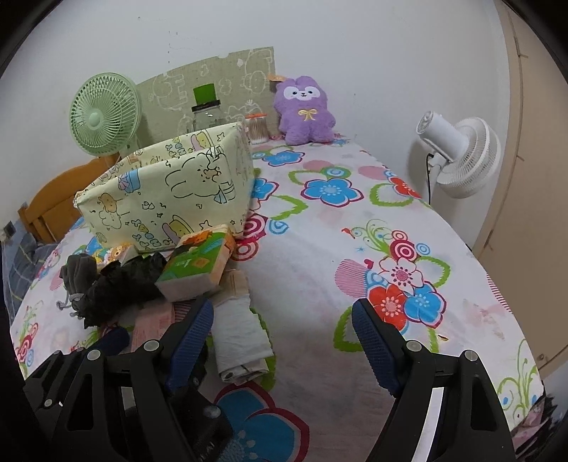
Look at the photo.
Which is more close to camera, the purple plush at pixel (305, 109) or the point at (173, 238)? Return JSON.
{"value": "point at (173, 238)"}
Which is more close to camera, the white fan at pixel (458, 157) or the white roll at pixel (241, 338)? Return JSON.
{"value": "white roll"}
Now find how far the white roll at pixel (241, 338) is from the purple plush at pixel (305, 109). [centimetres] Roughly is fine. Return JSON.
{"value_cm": 49}
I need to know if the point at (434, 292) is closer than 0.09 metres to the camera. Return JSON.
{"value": false}
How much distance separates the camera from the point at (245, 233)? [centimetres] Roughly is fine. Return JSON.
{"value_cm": 23}
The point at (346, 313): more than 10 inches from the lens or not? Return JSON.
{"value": false}
